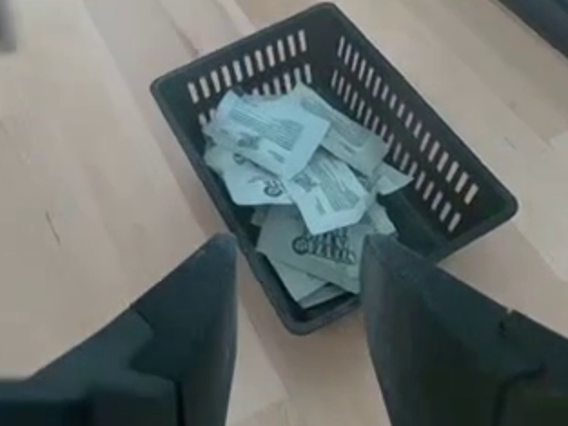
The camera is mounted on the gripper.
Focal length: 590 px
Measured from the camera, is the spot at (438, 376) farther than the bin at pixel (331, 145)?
no
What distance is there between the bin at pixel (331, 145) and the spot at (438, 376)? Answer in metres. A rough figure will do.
Around 0.23 metres, point to point.
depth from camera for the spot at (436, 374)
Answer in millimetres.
Close to 80 millimetres.
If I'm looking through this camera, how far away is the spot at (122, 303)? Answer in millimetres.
It's about 304 millimetres away.
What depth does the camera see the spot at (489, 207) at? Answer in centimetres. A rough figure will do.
The camera is 27 centimetres from the spot at (489, 207).
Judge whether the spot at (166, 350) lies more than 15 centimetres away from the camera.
no
